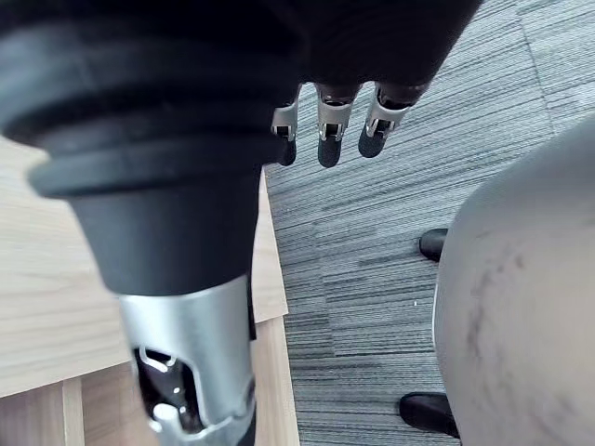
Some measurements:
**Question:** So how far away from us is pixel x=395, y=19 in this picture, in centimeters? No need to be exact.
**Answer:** 6 cm

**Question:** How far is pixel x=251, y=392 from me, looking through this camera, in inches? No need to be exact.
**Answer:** 3 in

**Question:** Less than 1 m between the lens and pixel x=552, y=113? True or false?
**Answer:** True

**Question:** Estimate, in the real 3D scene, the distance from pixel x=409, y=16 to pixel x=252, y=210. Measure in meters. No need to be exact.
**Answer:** 0.05 m

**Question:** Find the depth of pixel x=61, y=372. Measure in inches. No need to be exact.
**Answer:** 10 in

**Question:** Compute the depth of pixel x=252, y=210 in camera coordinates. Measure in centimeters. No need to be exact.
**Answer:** 7 cm

